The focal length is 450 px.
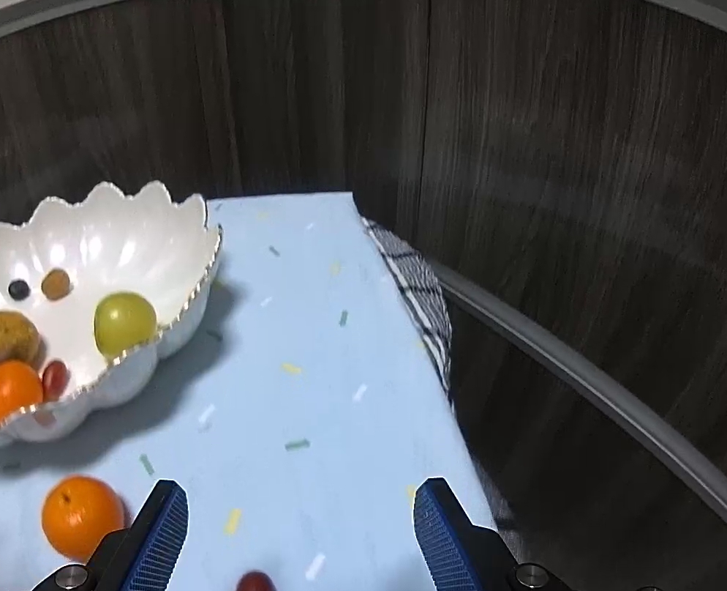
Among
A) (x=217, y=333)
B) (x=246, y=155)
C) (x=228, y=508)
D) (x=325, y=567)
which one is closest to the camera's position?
(x=325, y=567)

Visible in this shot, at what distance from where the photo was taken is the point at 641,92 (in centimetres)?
24.6

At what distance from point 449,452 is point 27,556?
248 millimetres

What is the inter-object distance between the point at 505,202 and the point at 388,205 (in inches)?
5.98

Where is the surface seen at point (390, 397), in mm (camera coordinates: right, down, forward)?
(17, 61, 268)

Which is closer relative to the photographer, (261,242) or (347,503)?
(347,503)

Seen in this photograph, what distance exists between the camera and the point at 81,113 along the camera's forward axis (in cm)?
49.2

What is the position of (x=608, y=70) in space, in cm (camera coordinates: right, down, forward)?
(17.7, -16.4, 25.7)

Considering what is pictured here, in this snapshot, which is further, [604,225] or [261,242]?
[261,242]

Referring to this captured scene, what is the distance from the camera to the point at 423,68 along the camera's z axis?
1.246ft

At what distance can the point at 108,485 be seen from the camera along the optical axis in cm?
18.9

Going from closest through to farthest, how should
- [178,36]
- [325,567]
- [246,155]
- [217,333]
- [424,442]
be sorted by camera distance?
[325,567], [424,442], [217,333], [178,36], [246,155]

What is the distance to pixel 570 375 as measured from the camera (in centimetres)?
38.7

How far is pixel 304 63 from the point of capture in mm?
492

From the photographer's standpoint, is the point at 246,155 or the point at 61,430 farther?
the point at 246,155

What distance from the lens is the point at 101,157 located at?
0.54 m

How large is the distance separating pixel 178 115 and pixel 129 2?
7.84 inches

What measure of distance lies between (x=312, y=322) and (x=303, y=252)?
0.09 meters

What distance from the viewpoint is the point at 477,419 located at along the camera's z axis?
20.22 inches

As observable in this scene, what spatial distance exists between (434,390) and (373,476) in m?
0.07

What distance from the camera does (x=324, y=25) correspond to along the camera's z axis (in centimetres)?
43.7

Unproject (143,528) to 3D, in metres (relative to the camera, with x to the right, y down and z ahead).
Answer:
(-0.047, 0.050, 0.079)

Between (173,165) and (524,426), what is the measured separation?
609 mm
